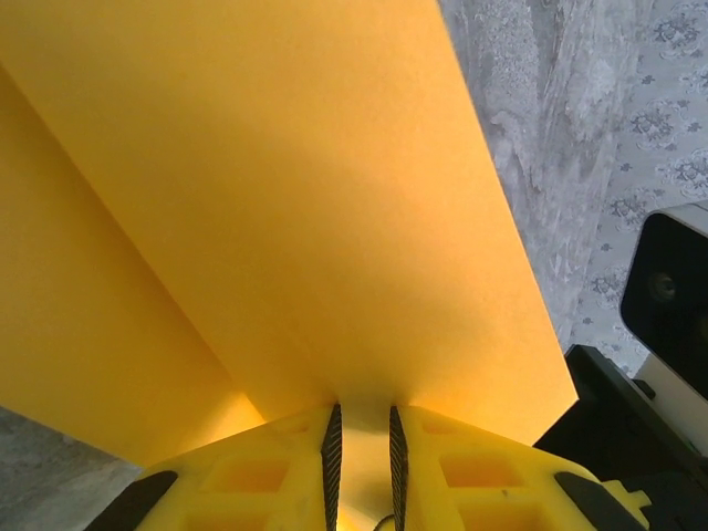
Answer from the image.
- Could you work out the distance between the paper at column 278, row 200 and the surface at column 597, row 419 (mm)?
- 131 mm
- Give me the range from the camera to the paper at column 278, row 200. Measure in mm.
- 68 mm
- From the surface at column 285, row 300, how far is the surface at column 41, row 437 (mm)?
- 44 mm
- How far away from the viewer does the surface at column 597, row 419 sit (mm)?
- 141 mm
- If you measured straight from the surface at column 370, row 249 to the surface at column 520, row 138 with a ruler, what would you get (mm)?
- 190 mm
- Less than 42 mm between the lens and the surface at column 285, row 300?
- no
